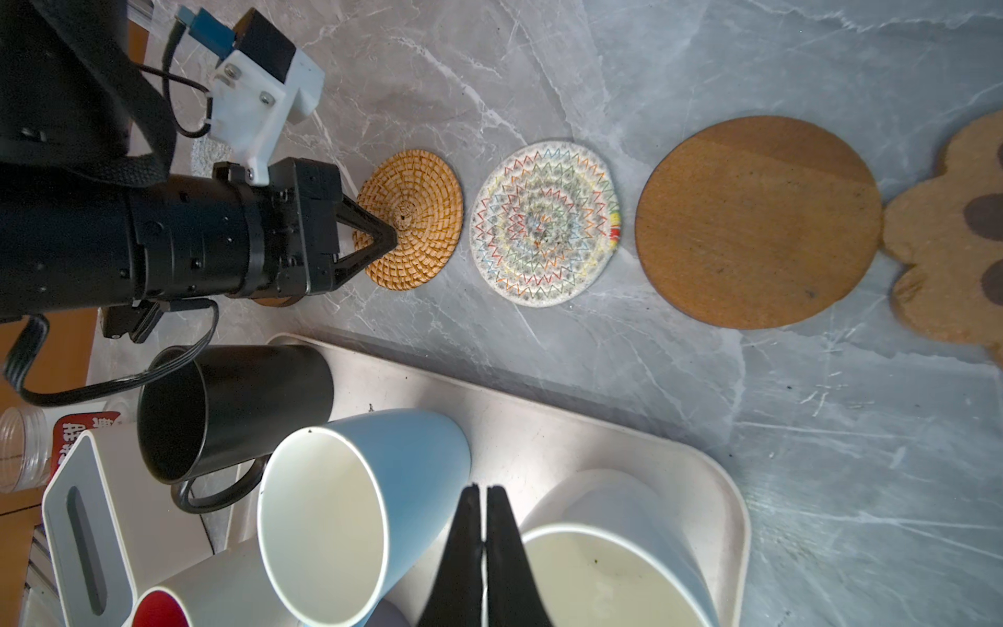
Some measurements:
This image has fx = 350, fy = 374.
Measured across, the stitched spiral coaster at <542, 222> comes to 0.104 metres.
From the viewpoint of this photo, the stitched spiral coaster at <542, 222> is 0.239 metres away.
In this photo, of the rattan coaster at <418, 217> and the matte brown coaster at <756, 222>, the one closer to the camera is the matte brown coaster.
